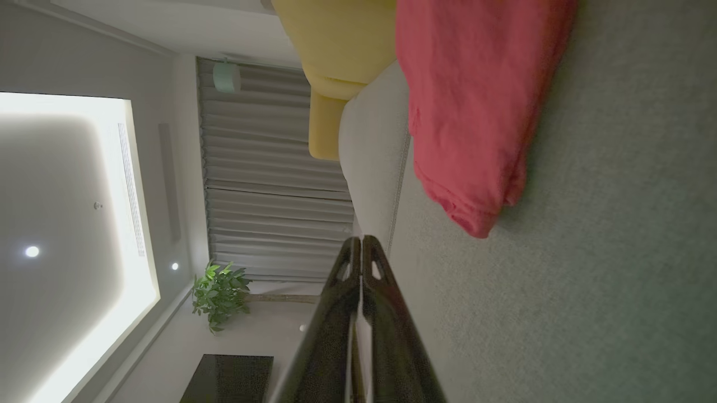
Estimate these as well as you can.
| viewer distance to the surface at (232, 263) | 13.4 feet |
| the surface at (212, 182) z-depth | 12.1 feet |
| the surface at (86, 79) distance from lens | 6.7 feet |
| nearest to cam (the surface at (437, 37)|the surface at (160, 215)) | the surface at (437, 37) |
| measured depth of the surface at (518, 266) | 0.5 feet |
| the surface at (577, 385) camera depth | 0.4 feet |
